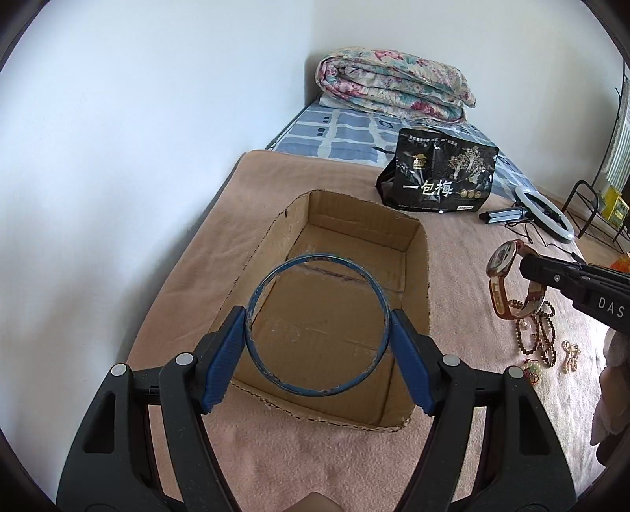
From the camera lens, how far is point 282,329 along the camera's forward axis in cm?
24.4

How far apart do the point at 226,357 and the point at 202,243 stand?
0.283 metres

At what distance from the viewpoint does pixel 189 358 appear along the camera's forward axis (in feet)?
0.225

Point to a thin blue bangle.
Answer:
(318, 325)

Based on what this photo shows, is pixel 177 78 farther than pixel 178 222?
No

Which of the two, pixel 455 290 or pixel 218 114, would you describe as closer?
pixel 455 290

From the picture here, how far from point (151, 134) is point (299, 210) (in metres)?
0.222

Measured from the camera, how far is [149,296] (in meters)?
0.268

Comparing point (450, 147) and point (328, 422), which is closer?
point (328, 422)

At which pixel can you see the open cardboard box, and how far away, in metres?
[417, 276], 0.264 metres

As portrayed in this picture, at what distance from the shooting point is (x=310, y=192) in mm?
326

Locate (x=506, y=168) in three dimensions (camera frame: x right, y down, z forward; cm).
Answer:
(79.3, -33.2, 73.7)

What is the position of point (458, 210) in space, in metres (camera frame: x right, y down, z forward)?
(0.288, -0.078, 0.425)

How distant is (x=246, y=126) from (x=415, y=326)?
50.7 centimetres

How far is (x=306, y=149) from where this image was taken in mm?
602

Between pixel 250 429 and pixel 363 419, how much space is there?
10.7cm

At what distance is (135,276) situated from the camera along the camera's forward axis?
0.240 m

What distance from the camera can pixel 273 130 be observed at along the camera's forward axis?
0.662 metres

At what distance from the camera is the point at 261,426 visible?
178 mm
